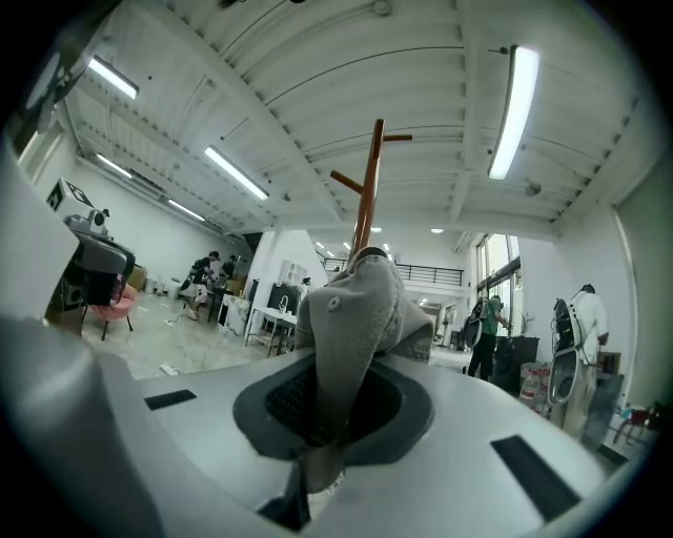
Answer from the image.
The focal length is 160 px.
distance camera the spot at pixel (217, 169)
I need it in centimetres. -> 220.6
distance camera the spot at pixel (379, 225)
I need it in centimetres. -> 261.4
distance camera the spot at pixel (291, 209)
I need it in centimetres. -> 322.5
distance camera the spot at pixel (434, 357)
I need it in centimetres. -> 352.7
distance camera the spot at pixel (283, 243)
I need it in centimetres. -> 371.3
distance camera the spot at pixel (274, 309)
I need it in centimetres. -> 315.0
